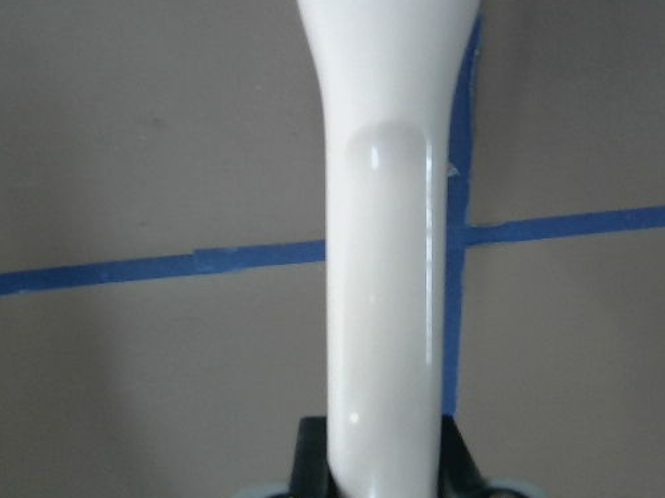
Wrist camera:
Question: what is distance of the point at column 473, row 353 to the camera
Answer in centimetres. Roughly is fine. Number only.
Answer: 28

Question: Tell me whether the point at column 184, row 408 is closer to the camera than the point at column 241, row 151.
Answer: no

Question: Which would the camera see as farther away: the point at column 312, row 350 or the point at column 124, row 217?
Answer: point at column 312, row 350

